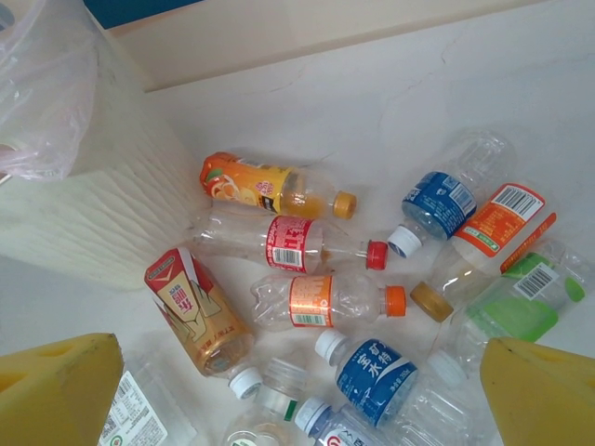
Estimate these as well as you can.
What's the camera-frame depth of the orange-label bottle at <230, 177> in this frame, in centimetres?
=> 45.9 centimetres, roughly.
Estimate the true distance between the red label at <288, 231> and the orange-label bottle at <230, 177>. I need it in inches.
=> 4.6 inches or so.
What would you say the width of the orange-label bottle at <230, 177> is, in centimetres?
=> Close to 5.4 centimetres.
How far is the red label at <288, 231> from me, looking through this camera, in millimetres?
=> That's 398 millimetres.
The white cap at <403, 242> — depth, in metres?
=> 0.374 metres.
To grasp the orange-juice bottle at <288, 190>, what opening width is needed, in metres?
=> Around 0.056 metres across.
